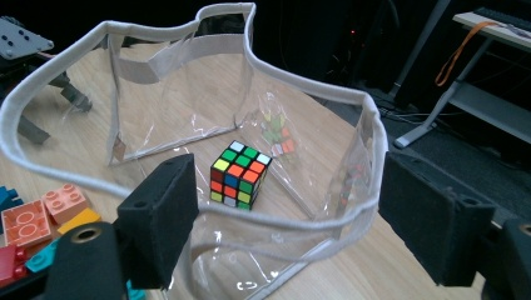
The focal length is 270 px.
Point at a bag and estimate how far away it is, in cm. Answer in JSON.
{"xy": [133, 66], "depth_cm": 23.5}
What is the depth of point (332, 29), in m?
1.610
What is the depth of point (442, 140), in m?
1.880
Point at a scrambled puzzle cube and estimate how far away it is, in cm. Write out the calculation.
Pixel: (238, 169)
Opposite edges: (211, 165), (260, 185)
Size in the image = sqrt((260 - 211)^2 + (185 - 165)^2) = 53 px
Actual size: about 6.0 cm
Distance from the camera = focal length * actual size / size in the image = 270 * 6.0 / 53 = 30.6 cm
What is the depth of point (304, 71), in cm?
183.9
